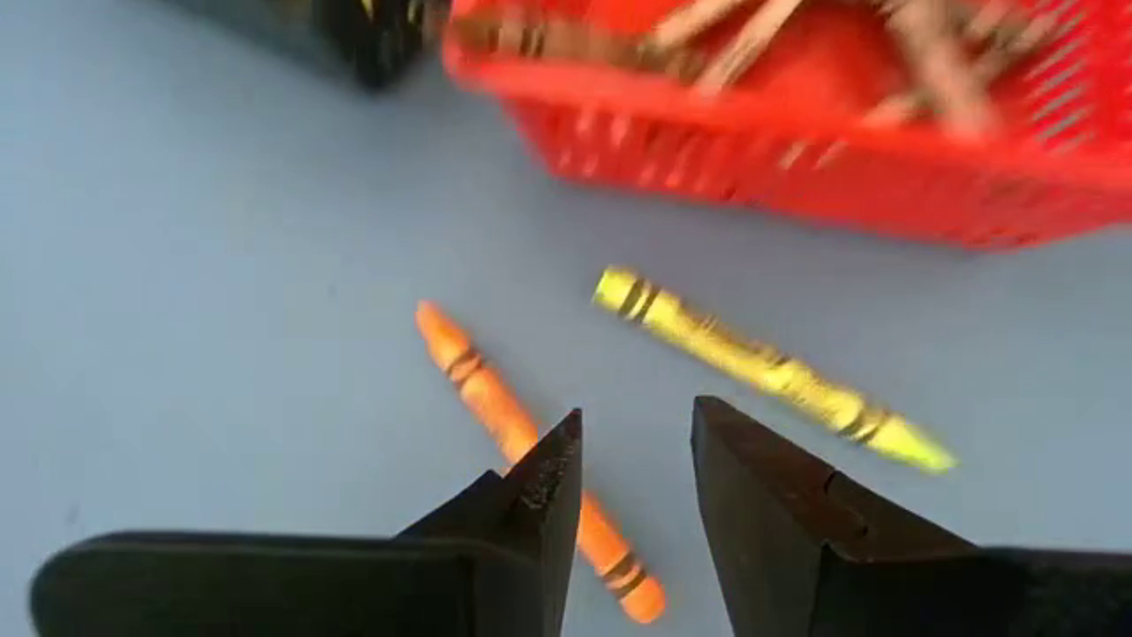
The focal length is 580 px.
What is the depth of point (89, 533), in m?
0.140
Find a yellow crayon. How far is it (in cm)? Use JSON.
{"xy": [749, 360], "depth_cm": 14.2}
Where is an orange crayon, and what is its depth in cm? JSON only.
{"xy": [489, 399], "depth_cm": 14.3}
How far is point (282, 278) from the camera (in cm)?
15.7
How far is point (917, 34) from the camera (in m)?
0.149
